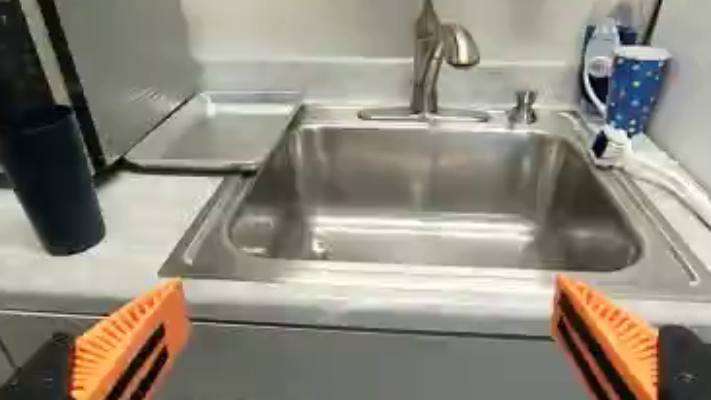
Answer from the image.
Operator: wondering how long the cup is
Robot: The object referred to as the cup is roughly 16.8 centimeters long.
Operator: Of the two, the shiny tray and the cup, which one is farther back?
Robot: Given the shiny tray and the cup, the farther one from the lens is the shiny tray.
Operator: Can you measure the cup to the shiny tray?
Robot: Measured point to point, the cup and the shiny tray are 32.8 centimeters apart.
